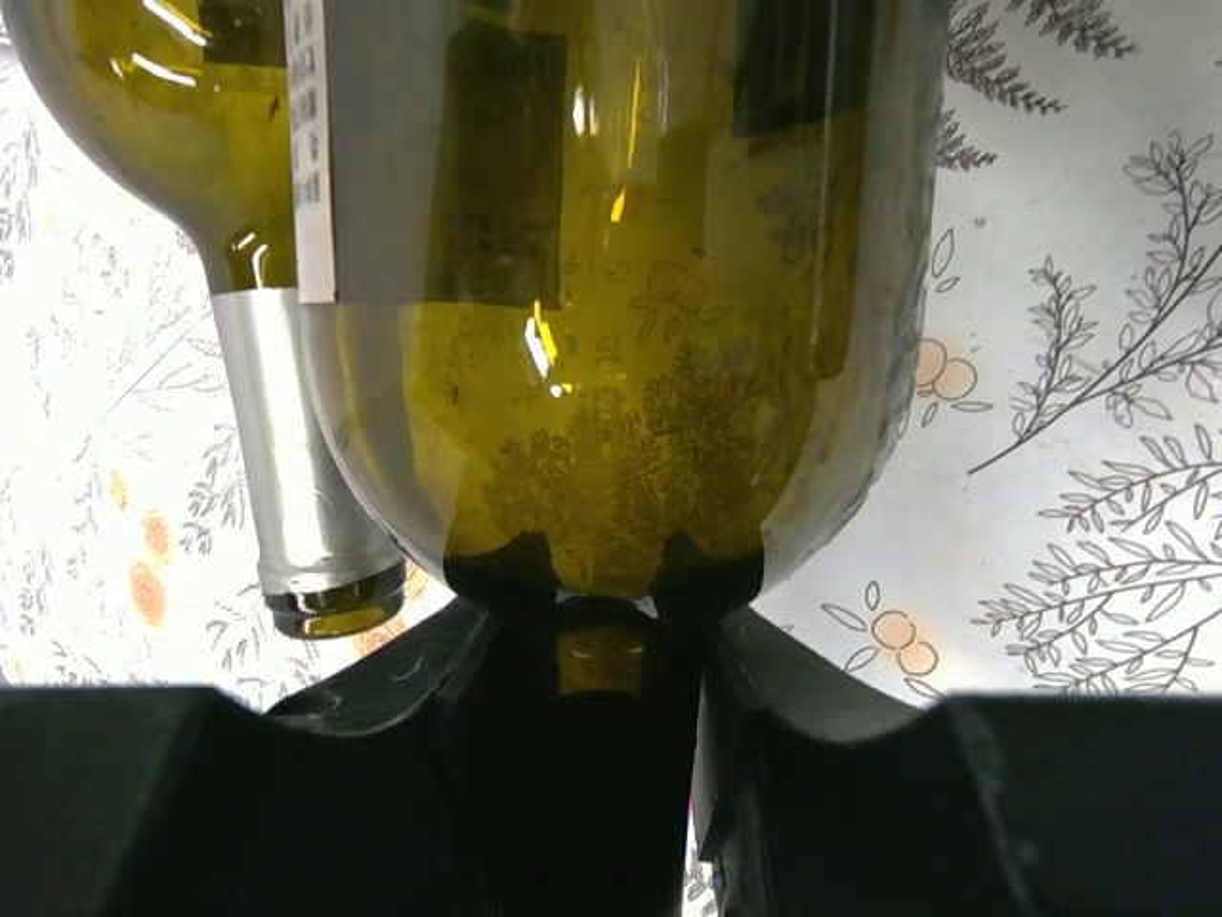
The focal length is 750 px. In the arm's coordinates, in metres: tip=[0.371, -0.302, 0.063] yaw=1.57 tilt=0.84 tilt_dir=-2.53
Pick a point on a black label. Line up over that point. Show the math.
Black label: at (493, 253)
Spot straight below the gripper: (710, 508)
Offset right in the picture ~ 0.026 m (measured in the arm's xy plane; from this camera angle, the point appears left of the landing spot)
Offset up in the picture ~ 0.055 m
Picture right, in the arm's axes = (cos(yaw), sin(yaw)) = (cos(1.57), sin(1.57)) = (0.001, 1.000)
Picture up, in the arm's axes = (-sin(yaw), cos(yaw)) = (-1.000, 0.001)
Move = offset right * picture right + offset up * picture up = 0.026 * (0.001, 1.000) + 0.055 * (-1.000, 0.001) = (-0.055, 0.026) m
Goal = tip + move = (0.371, -0.302) + (-0.055, 0.026) = (0.316, -0.276) m
Distance to move = sqrt((-0.055)**2 + 0.026**2) = 0.061 m
Lined up to begin with (within 0.02 m)? 0.061 >= 0.02, so no
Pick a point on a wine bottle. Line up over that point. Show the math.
Wine bottle: at (167, 90)
Spot straight below the gripper: (710, 508)
Offset right in the picture ~ -0.056 m
Offset up in the picture ~ 0.085 m
Picture right, in the arm's axes = (cos(yaw), sin(yaw)) = (cos(1.57), sin(1.57)) = (0.001, 1.000)
Picture up, in the arm's axes = (-sin(yaw), cos(yaw)) = (-1.000, 0.001)
Move = offset right * picture right + offset up * picture up = -0.056 * (0.001, 1.000) + 0.085 * (-1.000, 0.001) = (-0.085, -0.056) m
Goal = tip + move = (0.371, -0.302) + (-0.085, -0.056) = (0.286, -0.358) m
Distance to move = sqrt((-0.085)**2 + (-0.056)**2) = 0.102 m
Lined up to begin with (within 0.02 m)? 0.102 >= 0.02, so no
